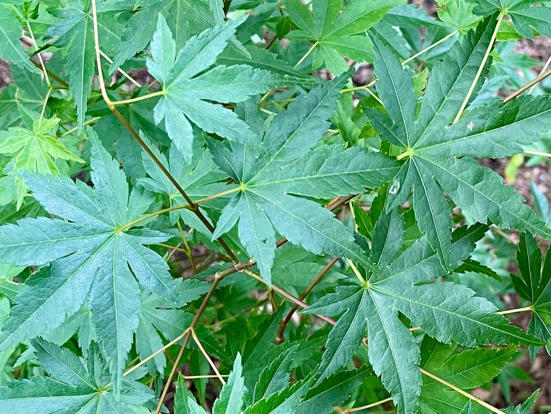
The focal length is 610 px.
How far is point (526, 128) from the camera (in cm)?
23.8
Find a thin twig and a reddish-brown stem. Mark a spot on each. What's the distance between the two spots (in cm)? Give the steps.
Thin twig: at (479, 69), depth ≈ 24.3 cm
Reddish-brown stem: at (173, 181), depth ≈ 25.2 cm
Offset in the image plane ≈ 13.1 cm
Depth offset = 25.2 - 24.3 = 0.9 cm
Total distance = sqrt(offset in the image plane^2 + depth offset^2) = sqrt(13.1^2 + 0.9^2) = 13.1 cm
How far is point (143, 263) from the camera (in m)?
0.253
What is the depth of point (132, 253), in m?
0.254
